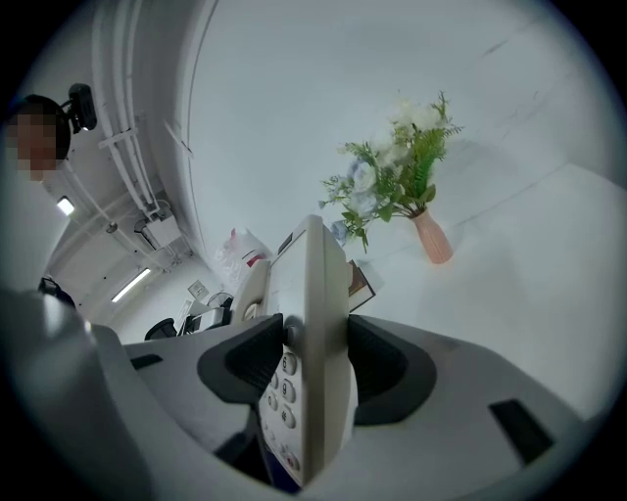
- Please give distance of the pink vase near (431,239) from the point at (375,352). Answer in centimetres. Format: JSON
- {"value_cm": 30}
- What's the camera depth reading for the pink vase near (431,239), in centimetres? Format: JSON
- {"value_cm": 27}
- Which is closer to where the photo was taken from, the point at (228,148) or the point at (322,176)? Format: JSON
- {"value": "point at (322,176)"}
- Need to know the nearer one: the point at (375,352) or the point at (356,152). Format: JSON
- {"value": "point at (375,352)"}
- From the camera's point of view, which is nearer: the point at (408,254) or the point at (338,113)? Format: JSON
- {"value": "point at (338,113)"}
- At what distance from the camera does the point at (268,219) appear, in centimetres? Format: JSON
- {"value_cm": 78}
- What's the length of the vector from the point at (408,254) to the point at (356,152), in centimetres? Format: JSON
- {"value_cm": 34}
